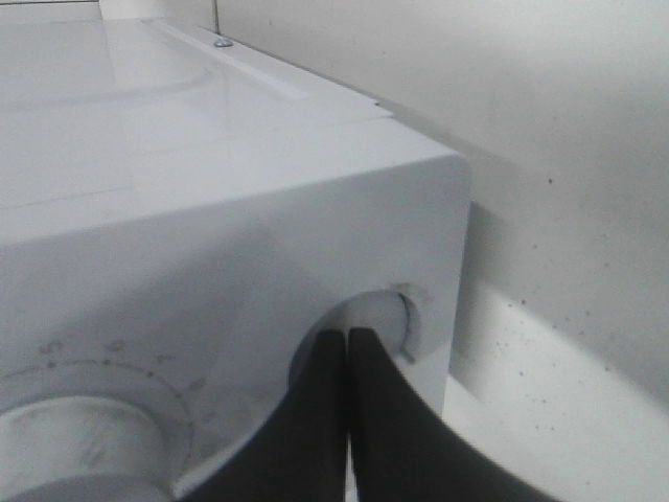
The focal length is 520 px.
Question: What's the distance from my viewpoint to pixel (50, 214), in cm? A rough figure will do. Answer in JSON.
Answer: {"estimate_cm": 8}

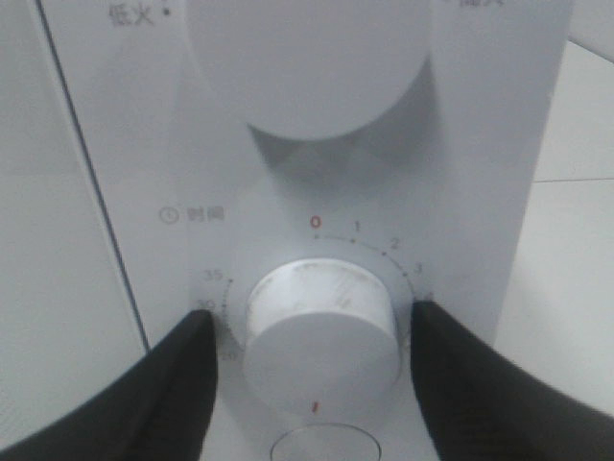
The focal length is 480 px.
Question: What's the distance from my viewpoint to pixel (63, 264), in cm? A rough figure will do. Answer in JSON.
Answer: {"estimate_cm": 11}

